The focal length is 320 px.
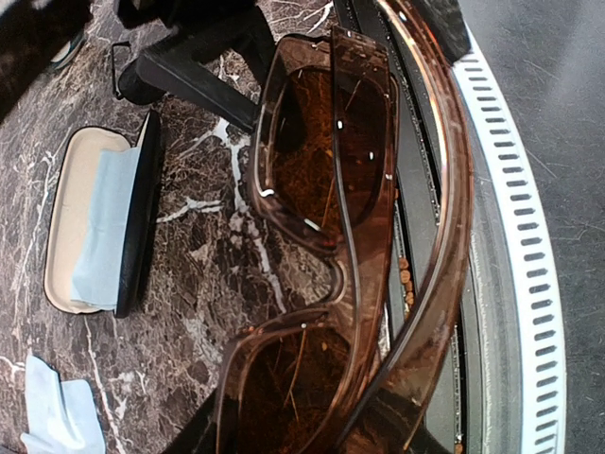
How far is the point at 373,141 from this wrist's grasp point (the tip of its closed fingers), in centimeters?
8.3

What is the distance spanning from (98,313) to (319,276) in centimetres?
18.3

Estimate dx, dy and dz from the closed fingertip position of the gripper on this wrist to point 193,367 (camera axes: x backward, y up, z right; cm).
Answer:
(-11.2, -4.3, -7.3)

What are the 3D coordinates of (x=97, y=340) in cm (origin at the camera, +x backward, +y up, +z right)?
(-22.3, -9.2, -16.2)

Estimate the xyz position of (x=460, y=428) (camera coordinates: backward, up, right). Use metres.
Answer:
(-0.162, -0.129, 0.107)

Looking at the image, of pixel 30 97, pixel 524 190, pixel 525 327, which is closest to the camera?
pixel 525 327

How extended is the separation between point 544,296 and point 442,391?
9.5 centimetres

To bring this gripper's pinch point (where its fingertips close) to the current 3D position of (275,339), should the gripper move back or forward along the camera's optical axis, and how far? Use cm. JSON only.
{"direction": "back", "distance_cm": 2.0}

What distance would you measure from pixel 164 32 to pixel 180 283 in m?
0.30

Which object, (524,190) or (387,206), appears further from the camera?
(524,190)

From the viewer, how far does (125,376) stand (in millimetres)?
210

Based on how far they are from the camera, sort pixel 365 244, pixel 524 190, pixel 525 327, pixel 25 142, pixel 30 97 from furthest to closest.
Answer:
pixel 30 97 → pixel 25 142 → pixel 524 190 → pixel 525 327 → pixel 365 244

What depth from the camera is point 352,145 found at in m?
0.09

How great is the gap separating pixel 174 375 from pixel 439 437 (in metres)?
0.18

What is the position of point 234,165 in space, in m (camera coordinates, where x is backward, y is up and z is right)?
(-0.243, 0.048, -0.046)

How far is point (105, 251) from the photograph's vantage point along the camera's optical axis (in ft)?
0.74

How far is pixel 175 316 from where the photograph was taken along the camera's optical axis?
0.713 ft

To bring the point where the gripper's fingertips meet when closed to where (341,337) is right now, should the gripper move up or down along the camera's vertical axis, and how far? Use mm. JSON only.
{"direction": "up", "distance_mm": 28}

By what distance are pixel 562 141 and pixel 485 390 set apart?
7.96 inches

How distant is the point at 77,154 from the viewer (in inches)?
9.02

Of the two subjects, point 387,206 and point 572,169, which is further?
point 572,169

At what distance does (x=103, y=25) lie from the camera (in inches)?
14.30

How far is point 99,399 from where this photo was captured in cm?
20.8

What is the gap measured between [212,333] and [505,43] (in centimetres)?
35.8

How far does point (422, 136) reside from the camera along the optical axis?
0.22 m

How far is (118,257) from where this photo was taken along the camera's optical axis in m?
0.22
